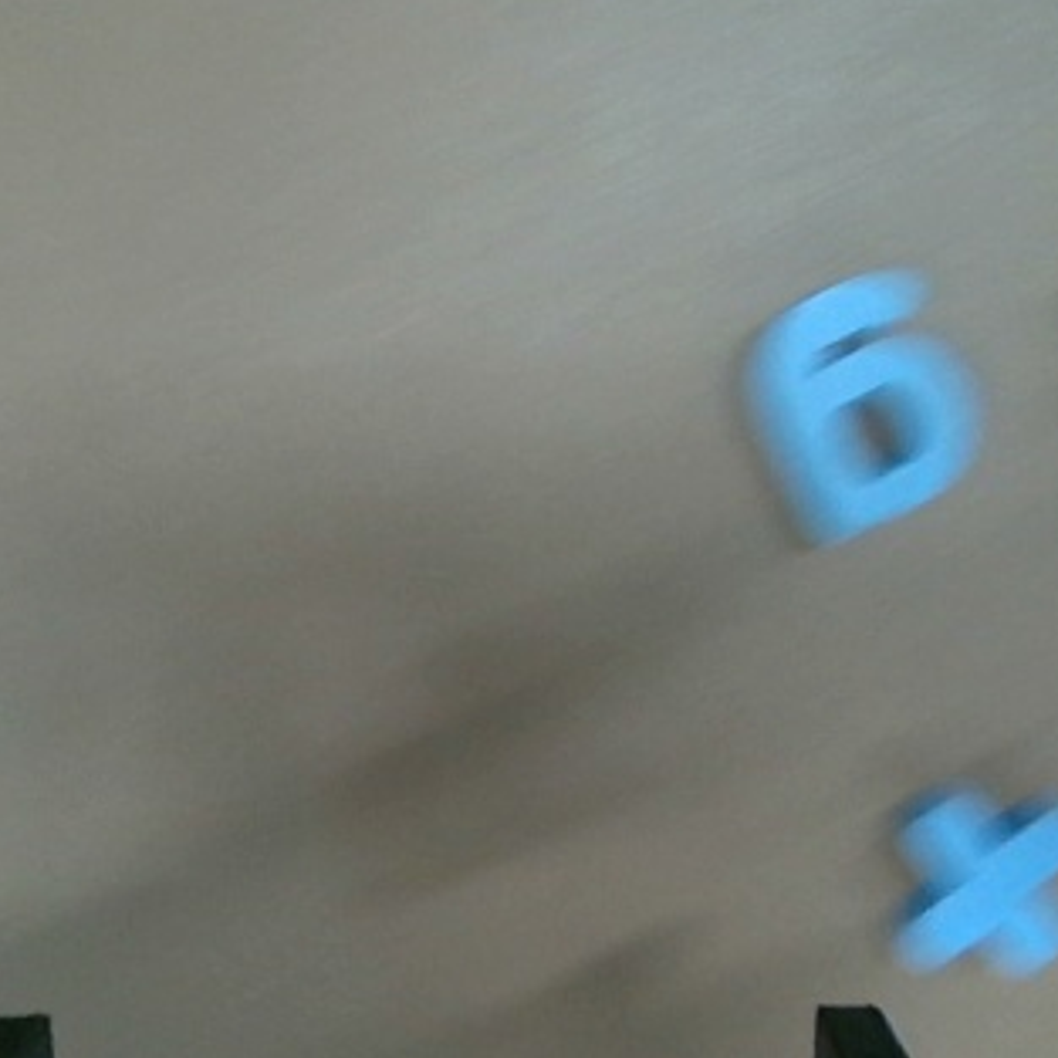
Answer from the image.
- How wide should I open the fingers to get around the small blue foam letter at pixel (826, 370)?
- approx. 30 mm
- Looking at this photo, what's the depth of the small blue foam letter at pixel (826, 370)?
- approx. 178 mm
